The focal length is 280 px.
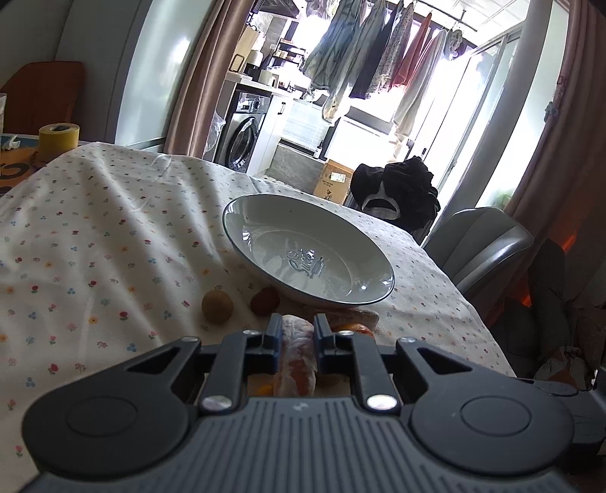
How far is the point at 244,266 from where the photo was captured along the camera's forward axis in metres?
0.280

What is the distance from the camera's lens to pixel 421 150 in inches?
81.73

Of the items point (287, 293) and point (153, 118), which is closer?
point (287, 293)

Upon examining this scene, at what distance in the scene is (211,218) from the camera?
33.3cm

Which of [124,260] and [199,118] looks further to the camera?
[199,118]

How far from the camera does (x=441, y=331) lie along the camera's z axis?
32.1 cm

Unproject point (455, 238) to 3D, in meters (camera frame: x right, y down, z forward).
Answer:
(0.654, -0.062, 1.045)

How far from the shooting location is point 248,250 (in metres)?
0.280

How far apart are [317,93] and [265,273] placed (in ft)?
7.496

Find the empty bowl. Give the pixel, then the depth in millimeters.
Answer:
(307, 252), 347 millimeters

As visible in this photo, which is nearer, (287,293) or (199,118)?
(287,293)

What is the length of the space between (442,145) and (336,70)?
962 mm

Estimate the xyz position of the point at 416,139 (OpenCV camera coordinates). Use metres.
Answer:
(0.964, -0.934, 2.035)

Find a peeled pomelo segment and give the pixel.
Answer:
(296, 355)

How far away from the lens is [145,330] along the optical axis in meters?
0.176

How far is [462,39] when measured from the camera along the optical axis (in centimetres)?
145.1

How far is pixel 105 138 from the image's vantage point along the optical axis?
2.411 ft

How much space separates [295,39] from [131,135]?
2.334 meters
